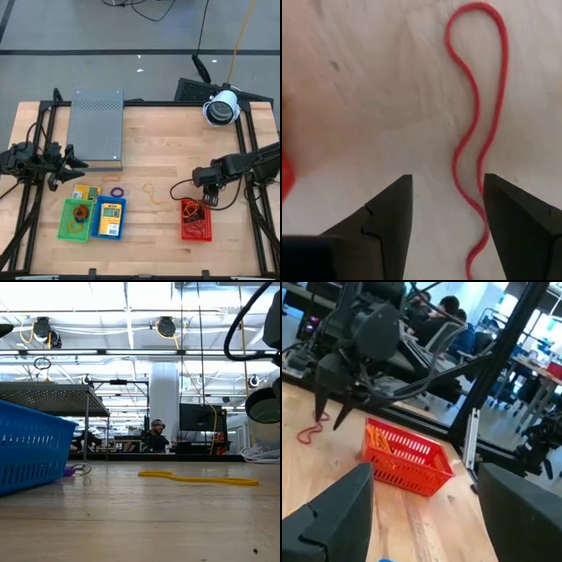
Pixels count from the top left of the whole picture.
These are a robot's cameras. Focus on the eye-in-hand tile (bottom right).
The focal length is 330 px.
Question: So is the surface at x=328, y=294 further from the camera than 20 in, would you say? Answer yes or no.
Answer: yes

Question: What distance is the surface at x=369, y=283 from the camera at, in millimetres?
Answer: 493 mm

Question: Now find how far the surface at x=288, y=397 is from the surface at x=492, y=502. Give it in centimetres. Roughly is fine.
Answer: 61 cm

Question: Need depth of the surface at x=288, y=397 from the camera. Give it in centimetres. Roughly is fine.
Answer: 63 cm

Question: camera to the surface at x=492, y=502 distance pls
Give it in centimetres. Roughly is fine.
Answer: 9 cm

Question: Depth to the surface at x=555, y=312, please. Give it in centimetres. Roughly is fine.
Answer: 434 cm

